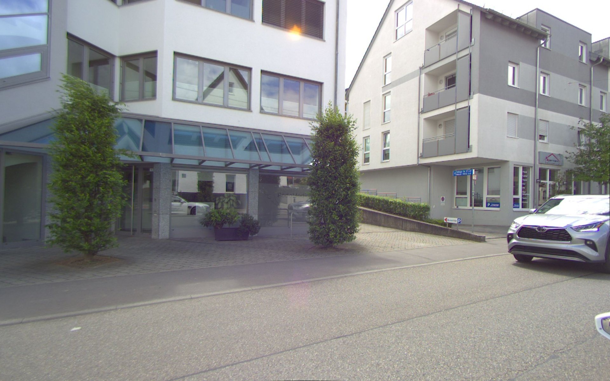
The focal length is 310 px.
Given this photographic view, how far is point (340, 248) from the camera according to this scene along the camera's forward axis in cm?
922

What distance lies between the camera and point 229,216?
33.1 ft

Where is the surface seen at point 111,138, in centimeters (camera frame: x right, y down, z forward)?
(-417, -111, 665)

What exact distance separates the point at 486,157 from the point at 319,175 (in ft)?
45.6

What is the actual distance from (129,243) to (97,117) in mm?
3632

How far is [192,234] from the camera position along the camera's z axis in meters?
10.7

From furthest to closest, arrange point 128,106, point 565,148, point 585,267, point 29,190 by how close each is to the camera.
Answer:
point 565,148
point 128,106
point 29,190
point 585,267

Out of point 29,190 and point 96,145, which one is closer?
point 96,145

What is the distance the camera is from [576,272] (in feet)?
21.1

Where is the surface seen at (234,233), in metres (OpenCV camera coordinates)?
(-2.37, 1.28, 10.26)

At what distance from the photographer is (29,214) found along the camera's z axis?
885cm

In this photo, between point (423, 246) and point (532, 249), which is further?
point (423, 246)

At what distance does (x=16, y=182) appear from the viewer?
901 centimetres

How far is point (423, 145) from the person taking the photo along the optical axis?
20.3 metres

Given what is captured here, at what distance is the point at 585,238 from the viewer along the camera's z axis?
6.71 m

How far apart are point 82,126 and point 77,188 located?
1223mm

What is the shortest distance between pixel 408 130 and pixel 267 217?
1390 cm

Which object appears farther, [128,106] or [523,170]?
[523,170]

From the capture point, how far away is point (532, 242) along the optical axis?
743 centimetres

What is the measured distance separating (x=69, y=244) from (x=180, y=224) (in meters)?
4.10

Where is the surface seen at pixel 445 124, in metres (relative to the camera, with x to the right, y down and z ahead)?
(9.07, -4.27, 20.48)

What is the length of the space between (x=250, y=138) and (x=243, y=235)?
3571mm

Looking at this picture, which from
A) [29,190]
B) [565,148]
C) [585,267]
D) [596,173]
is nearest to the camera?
[585,267]
